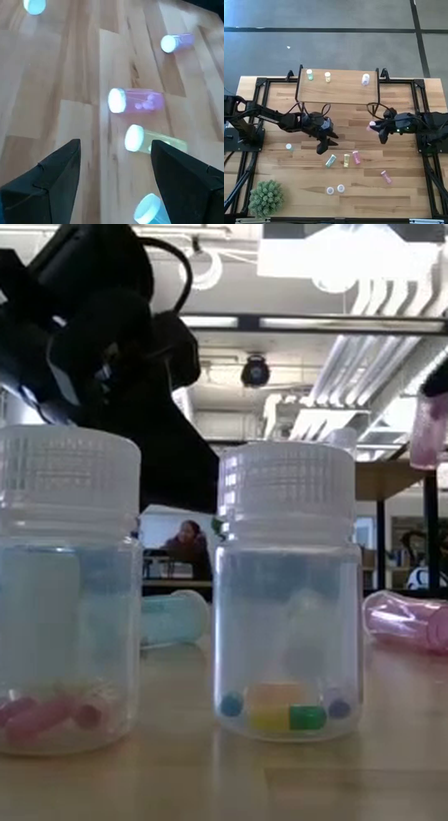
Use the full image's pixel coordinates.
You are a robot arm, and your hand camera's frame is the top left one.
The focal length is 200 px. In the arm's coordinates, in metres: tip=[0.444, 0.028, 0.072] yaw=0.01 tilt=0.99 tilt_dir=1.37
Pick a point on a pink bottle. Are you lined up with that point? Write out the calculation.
Pink bottle: pixel (136, 99)
Going straight down, the gripper lands at: (84, 188)
Error right in the image ≈ 0.048 m
Error up in the image ≈ 0.093 m
Image right, in the arm's axes = (cos(yaw), sin(yaw)) = (cos(0.01), sin(0.01)) = (1.000, 0.010)
Image up, in the arm's axes = (-sin(yaw), cos(yaw)) = (-0.010, 1.000)
Move = error right × image right + error up × image up = 0.048 × (1.000, 0.010) + 0.093 × (-0.010, 1.000) = (0.047, 0.093) m
Target = tip + move = (0.444, 0.028) + (0.047, 0.093) = (0.491, 0.121) m
Length of the move = √(0.047² + 0.093²) = 0.104 m
Lined up (within 0.02 m)? 0.104 ≥ 0.02, so no
